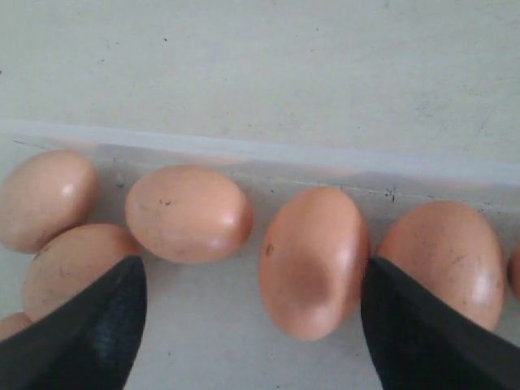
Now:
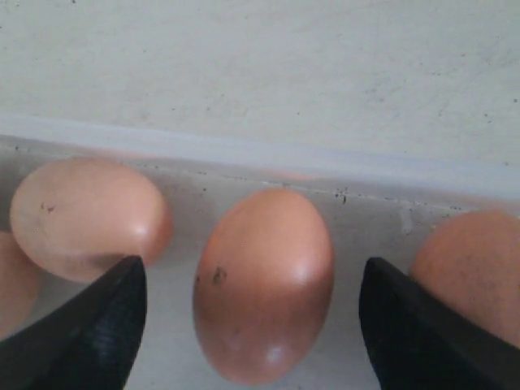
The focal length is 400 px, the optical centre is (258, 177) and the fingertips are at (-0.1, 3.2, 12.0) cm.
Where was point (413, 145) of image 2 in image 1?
[458, 153]
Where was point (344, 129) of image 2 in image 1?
[397, 140]
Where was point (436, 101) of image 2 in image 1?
[478, 117]
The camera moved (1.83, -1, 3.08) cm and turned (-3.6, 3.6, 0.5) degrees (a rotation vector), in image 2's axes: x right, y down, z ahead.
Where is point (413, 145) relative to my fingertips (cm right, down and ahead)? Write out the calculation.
In image 1: (458, 153)
Lens distortion: small
With the camera's turn undone = (458, 153) rotated by (3.6, -3.6, -0.5) degrees = (428, 127)
Shift in y = 127 - 145 = -18 px
Pixels from centre = 127 - 177 = -50 px
Depth = (focal length * move down - pixels from centre * move ahead) / shift = (400 * (-1) - (-50) * 3.08) / (-18) = (-400 - (-154)) / (-18) = -246 / (-18) = 13.7 cm
Right of the camera = (x - centre x) * depth / focal length = (413 - 258) * 13.7 / 400 = 5.3 cm
Down from the camera = (y - centre y) * depth / focal length = (145 - 177) * 13.7 / 400 = -1.1 cm
Offset = (right, down, depth) - fingertips = (5.3, -1.1, 13.7) - (-0.1, 3.2, 12.0) = (5.4, -4.3, 1.7) cm
Between the fingers? no
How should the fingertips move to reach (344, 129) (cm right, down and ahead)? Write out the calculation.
In image 1: (397, 140)
Lens distortion: small
With the camera's turn undone = (397, 140) rotated by (3.6, -3.6, -0.5) degrees = (370, 114)
Shift in x = 370 - 344 = 26 px
Pixels from centre = 370 - 258 = 112 px
Depth = (focal length * move right - pixels from centre * move ahead) / shift = (400 * 1.83 - 112 * 3.08) / 26 = (732 - 344.96) / 26 = 387.04 / 26 = 14.9 cm
Right of the camera = (x - centre x) * depth / focal length = (344 - 258) * 14.9 / 400 = 3.2 cm
Down from the camera = (y - centre y) * depth / focal length = (129 - 177) * 14.9 / 400 = -1.8 cm
Offset = (right, down, depth) - fingertips = (3.2, -1.8, 14.9) - (-0.1, 3.2, 12.0) = (3.3, -5.0, 2.9) cm
Between the fingers? no
